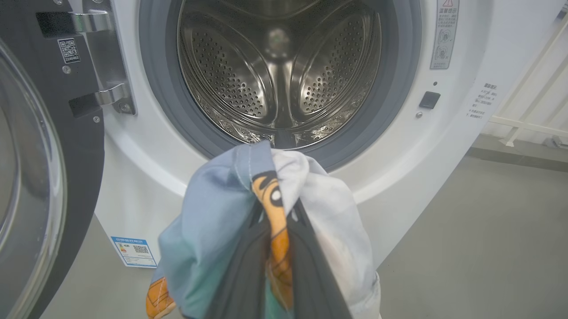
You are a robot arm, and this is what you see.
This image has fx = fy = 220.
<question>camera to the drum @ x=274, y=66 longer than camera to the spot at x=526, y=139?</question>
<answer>no</answer>
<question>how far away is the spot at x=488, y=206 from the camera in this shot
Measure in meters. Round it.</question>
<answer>Looks like 0.87 meters.</answer>
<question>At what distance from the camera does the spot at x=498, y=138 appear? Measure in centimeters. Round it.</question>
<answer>The spot at x=498, y=138 sits about 134 centimeters away.</answer>
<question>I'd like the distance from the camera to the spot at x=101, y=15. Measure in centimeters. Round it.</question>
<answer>I'd estimate 19 centimeters.</answer>
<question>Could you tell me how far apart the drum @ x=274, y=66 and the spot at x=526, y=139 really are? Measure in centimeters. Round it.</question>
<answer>Approximately 175 centimeters.</answer>
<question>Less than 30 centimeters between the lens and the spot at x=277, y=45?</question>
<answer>no</answer>
